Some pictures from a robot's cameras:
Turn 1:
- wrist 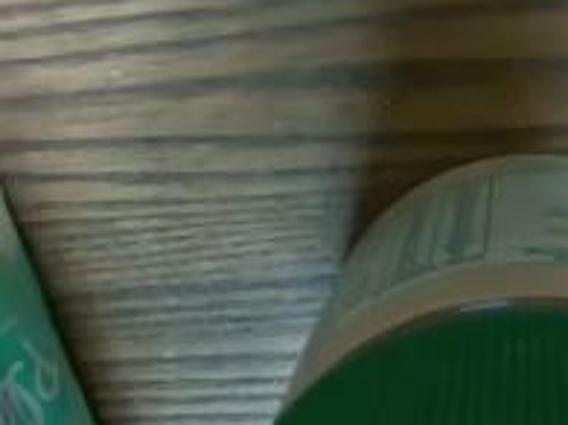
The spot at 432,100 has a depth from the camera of 5.9 inches.
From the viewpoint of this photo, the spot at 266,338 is 6.7 inches away.
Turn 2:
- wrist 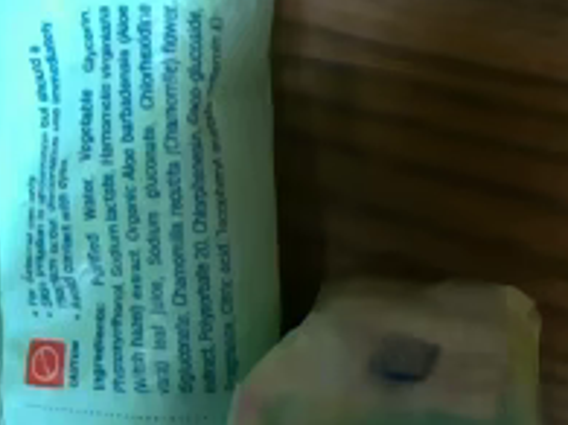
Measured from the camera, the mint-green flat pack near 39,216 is 4.3 inches away.
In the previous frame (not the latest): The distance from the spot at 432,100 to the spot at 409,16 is 0.5 inches.
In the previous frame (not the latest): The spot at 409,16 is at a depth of 5.7 inches.
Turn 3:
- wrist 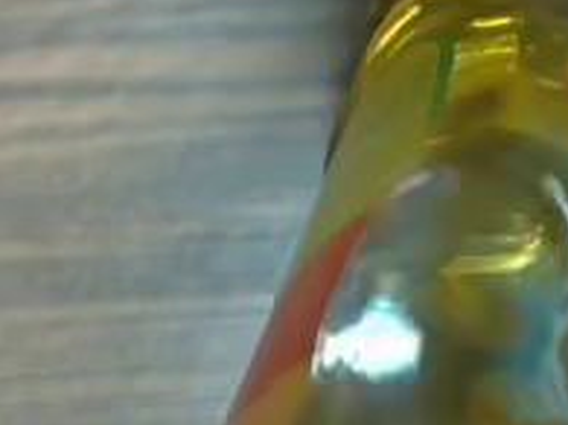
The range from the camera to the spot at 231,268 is 8.0 inches.
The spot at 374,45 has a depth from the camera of 6.8 inches.
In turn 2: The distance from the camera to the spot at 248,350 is 4.2 inches.
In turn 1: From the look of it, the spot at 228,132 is 6.2 inches from the camera.
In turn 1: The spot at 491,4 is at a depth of 5.6 inches.
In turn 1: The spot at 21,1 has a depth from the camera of 6.3 inches.
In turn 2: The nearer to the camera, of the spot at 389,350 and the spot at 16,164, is the spot at 389,350.
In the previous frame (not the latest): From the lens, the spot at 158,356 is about 4.1 inches away.
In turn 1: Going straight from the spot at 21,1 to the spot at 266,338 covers 2.7 inches.
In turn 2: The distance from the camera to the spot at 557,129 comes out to 4.5 inches.
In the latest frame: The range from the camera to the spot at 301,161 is 7.5 inches.
